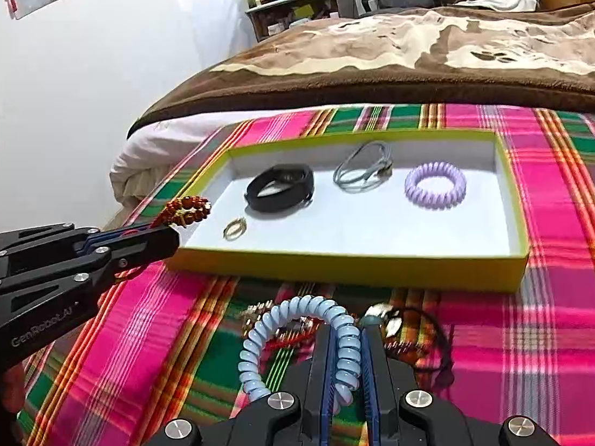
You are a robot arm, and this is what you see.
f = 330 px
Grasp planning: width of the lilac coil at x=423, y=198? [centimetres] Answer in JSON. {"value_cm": 5.1}
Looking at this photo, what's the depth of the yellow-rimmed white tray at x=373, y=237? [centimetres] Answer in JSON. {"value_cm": 24.1}
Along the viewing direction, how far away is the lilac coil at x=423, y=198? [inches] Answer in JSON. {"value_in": 9.9}
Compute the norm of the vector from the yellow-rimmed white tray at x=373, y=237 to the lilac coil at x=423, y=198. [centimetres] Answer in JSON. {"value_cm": 5.2}
